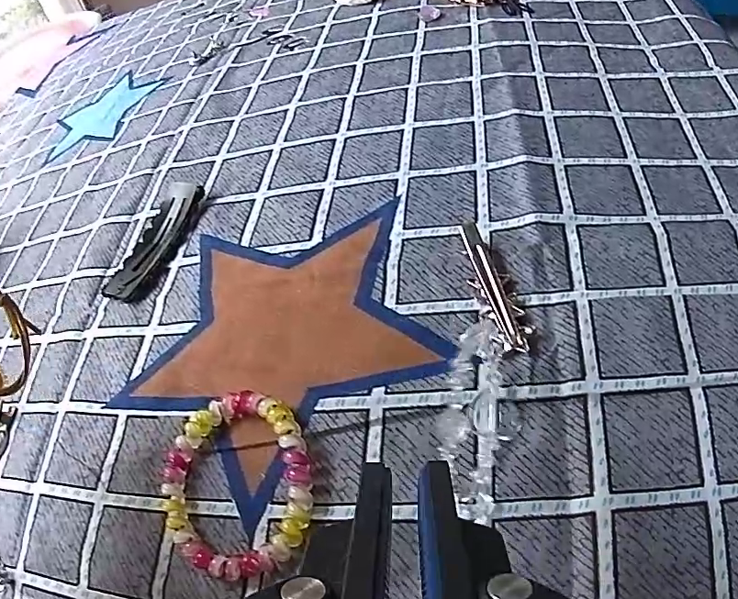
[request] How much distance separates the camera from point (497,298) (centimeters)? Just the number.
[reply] 21.6
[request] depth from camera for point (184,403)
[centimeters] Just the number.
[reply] 22.9
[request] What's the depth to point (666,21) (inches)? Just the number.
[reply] 13.1
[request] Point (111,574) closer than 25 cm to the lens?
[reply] yes
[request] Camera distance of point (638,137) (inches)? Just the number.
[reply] 10.5
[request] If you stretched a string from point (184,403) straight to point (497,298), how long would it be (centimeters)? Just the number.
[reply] 13.7
